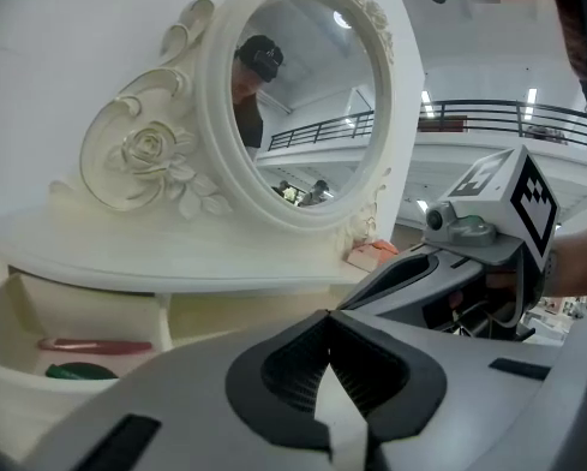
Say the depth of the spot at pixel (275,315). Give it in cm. 30.0 cm
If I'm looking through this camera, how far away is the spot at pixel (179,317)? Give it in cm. 21.5 cm
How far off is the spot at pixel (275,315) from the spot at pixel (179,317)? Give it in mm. 148 mm
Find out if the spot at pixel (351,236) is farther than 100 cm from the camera Nope
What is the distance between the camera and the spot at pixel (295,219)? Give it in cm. 33.6 cm
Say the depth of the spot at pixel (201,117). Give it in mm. 202 mm
